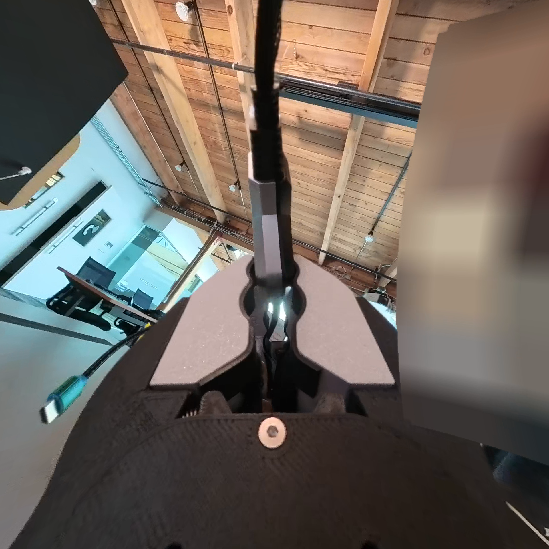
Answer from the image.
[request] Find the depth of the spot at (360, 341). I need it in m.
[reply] 0.07 m
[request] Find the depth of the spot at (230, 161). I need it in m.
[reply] 3.89 m
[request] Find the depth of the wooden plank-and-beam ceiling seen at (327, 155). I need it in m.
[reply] 2.93 m
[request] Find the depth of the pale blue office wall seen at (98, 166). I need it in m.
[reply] 4.29 m
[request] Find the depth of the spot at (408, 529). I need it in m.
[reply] 0.04 m
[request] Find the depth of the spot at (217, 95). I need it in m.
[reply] 2.95 m
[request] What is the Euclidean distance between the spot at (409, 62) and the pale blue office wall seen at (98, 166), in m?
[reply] 5.00 m
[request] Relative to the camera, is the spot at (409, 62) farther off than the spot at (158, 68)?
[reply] no
